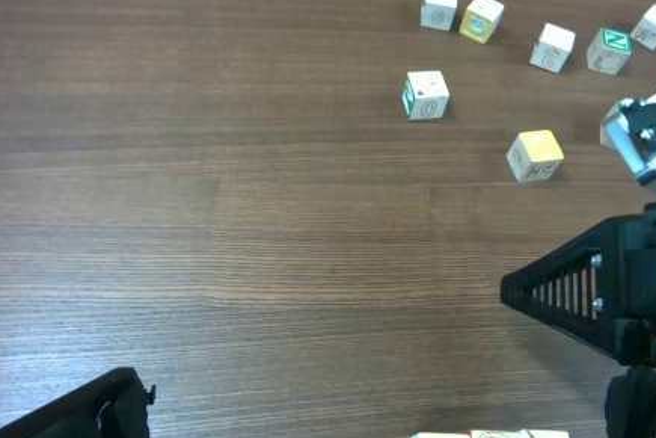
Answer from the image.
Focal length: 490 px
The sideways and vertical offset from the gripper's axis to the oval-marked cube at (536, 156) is 12.0 cm to the right and 5.3 cm down.
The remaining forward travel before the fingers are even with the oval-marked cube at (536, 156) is 30.2 cm.
